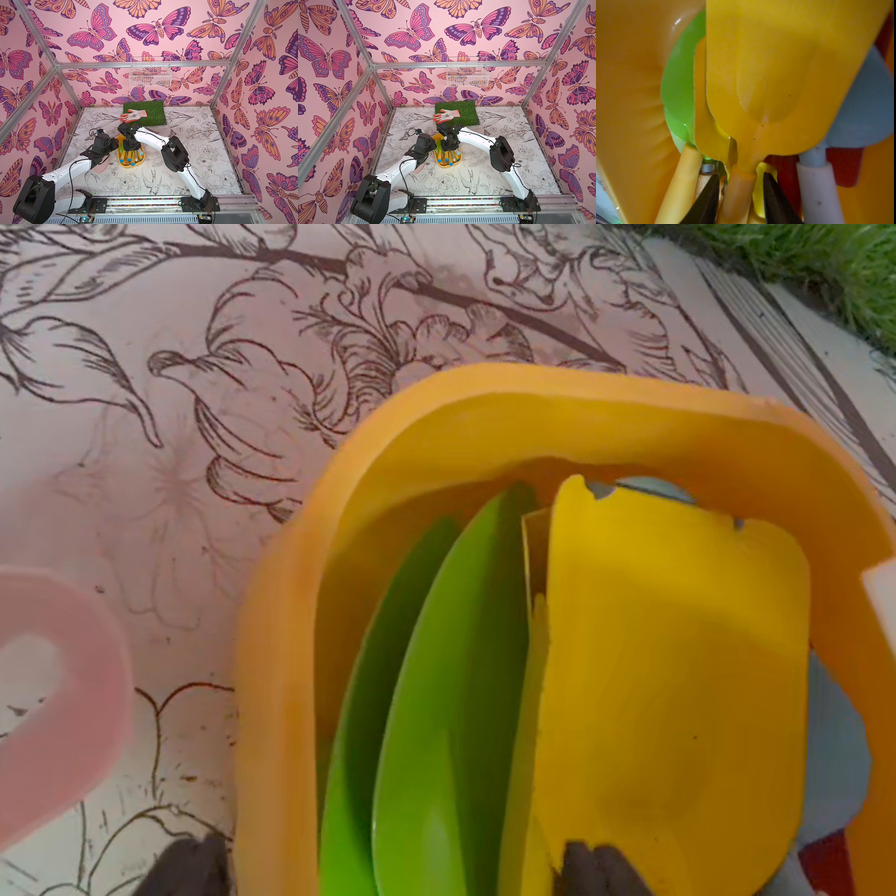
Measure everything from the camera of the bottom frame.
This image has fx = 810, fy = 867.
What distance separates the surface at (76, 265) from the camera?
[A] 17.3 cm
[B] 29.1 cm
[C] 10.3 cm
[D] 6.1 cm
[A] 17.3 cm
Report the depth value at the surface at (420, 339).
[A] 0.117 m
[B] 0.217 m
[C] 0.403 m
[B] 0.217 m
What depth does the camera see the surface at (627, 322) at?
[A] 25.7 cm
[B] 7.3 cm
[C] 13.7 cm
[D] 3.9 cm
[A] 25.7 cm
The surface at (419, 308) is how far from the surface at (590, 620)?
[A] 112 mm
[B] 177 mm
[A] 112 mm
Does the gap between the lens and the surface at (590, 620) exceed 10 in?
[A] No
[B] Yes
[A] No
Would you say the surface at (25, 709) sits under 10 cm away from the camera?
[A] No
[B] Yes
[A] No
